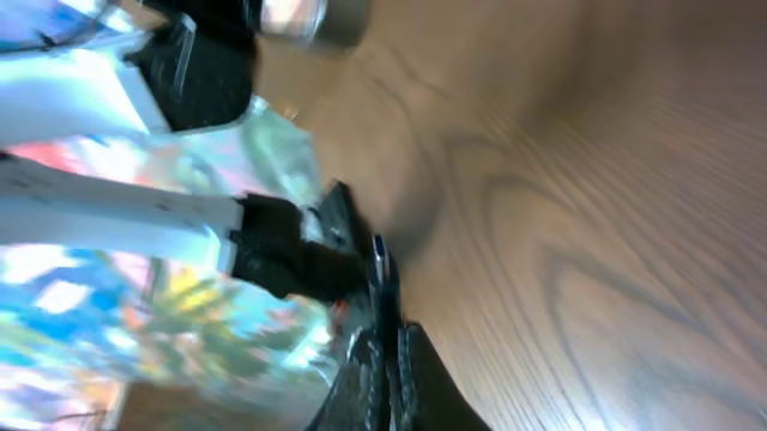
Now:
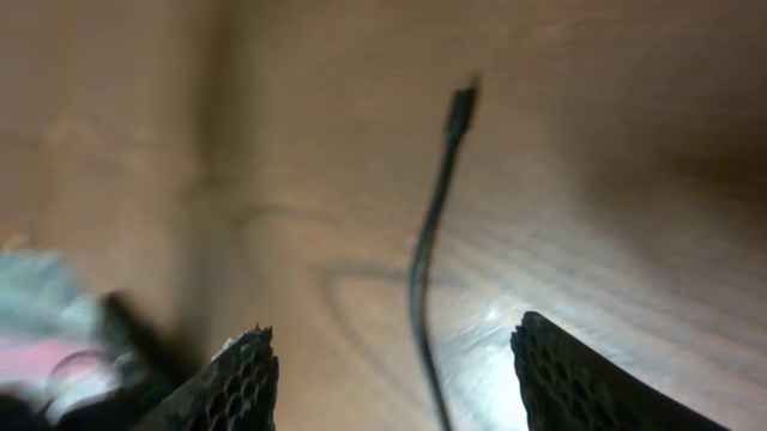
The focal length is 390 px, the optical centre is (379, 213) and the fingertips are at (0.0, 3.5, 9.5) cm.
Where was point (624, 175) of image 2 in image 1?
out of view
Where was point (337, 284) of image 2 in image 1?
[563, 270]
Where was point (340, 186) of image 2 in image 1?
[613, 196]
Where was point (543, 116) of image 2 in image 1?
out of view
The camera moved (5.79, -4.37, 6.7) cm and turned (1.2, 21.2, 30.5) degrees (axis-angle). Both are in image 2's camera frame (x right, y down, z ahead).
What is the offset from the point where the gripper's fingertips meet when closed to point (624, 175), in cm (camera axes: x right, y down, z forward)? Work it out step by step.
Match in image 1: out of view, so can't triangulate
Depth by eye ≈ 15.5 cm
Right of the camera = (x − centre x) × depth / focal length = (624 − 379) × 15.5 / 390 = 9.7 cm
Down from the camera = (y − centre y) × depth / focal length = (175 − 213) × 15.5 / 390 = -1.5 cm
Offset = (right, down, depth) − fingertips = (9.7, -1.5, 15.5) − (0.0, 3.5, 9.5) = (9.7, -5.0, 6.0) cm
Between the fingers? no
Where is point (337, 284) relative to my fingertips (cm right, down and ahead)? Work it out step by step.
Match in image 1: (563, 270)
Lens distortion: small
Without the rotation = (563, 270) rotated by (-1.2, -21.2, -30.5) degrees = (418, 216)
Parallax in x = 418 − 337 = 81 px
Pixels from centre = 418 − 379 = 39 px
Depth = (focal length × move right − pixels from centre × move ahead) / parallax = (390 × 5.79 − 39 × 6.7) / 81 = (2258.1 − 261.3) / 81 = 1996.8 / 81 = 24.7 cm
Right of the camera = (x − centre x) × depth / focal length = (337 − 379) × 24.7 / 390 = -2.7 cm
Down from the camera = (y − centre y) × depth / focal length = (284 − 213) × 24.7 / 390 = 4.5 cm
Offset = (right, down, depth) − fingertips = (-2.7, 4.5, 24.7) − (0.0, 3.5, 9.5) = (-2.7, 1.0, 15.2) cm
Between the fingers? no
